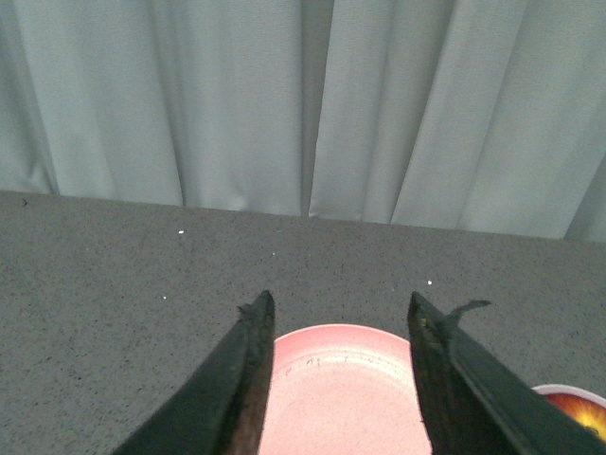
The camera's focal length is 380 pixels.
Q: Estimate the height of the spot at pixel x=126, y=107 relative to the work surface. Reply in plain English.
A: Its height is 0.16 metres.
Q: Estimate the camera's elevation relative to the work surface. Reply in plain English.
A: The camera is at 0.32 metres.
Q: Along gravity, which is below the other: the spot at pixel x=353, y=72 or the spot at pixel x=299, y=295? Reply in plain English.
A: It's the spot at pixel x=299, y=295.
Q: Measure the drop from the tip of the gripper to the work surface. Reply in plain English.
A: The drop is 0.25 metres.
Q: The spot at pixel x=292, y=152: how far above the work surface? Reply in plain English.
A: Its height is 0.11 metres.
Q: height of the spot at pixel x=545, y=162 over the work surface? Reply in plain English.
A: Its height is 0.12 metres.
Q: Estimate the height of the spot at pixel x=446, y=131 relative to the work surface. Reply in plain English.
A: It's 0.16 metres up.
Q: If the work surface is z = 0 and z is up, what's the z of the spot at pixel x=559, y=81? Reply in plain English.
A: Its height is 0.23 metres.
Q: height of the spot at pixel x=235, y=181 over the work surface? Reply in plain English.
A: Its height is 0.05 metres.
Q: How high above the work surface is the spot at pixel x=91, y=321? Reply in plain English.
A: It's 0.00 metres up.
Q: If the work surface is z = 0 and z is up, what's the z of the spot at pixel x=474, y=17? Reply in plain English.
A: It's 0.29 metres up.
